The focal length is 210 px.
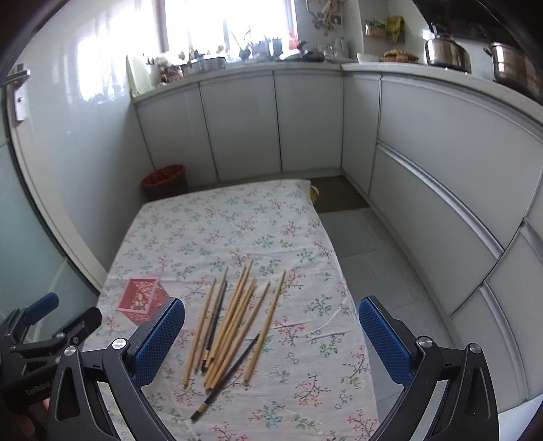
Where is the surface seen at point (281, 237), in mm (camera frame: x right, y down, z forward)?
(21, -2, 511)

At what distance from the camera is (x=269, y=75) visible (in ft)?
2.808

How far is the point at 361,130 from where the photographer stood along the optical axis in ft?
2.978

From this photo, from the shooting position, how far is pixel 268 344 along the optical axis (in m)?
0.319

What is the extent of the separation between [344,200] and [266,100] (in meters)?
0.722

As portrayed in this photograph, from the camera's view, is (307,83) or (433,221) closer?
(433,221)

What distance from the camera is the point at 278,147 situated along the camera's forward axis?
1154mm

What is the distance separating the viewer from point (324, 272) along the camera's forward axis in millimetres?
417

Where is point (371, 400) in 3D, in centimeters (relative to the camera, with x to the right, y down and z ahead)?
(14.9, 24.6, 21.8)

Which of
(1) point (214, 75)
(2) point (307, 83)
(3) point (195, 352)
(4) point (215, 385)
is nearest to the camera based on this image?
(4) point (215, 385)

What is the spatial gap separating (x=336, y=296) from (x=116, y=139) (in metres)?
1.088

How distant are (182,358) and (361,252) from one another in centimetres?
79.3

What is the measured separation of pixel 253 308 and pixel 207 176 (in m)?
1.051

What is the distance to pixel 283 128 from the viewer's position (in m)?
1.075

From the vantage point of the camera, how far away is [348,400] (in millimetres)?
228

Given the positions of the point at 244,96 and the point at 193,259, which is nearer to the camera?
the point at 193,259

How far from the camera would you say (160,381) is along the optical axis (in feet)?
0.869
